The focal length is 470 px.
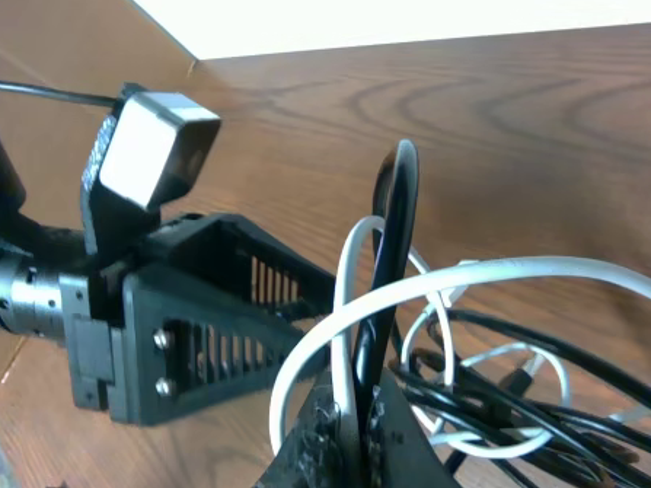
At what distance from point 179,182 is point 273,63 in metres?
0.667

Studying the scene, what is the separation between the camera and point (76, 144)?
3.034 ft

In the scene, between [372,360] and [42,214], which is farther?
[42,214]

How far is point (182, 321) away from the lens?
0.602 ft

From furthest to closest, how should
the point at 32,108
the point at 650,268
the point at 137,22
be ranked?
the point at 137,22, the point at 32,108, the point at 650,268

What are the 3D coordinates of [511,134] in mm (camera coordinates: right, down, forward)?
(187, -109, 465)

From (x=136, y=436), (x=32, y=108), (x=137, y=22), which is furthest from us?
(x=137, y=22)

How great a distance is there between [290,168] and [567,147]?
0.358 meters

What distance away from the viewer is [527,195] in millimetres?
426

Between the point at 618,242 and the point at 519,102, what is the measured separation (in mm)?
186

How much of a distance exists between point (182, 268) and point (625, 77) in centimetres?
42.5

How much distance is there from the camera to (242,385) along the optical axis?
7.51 inches

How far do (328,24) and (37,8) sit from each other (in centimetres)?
55.5

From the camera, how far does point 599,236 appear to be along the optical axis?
0.374 meters

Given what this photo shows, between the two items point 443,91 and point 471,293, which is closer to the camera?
point 471,293

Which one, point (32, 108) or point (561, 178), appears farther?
point (32, 108)

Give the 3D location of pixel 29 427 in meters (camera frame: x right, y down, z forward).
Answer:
(-0.481, 0.300, 0.782)

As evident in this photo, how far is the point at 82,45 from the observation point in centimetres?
90.3

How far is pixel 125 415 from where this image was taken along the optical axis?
0.186m

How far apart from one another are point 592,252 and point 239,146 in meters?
0.551

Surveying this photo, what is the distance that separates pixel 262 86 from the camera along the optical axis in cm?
80.0

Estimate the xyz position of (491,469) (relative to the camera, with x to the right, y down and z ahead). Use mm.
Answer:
(126, 170, 349)

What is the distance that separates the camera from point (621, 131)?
1.308ft
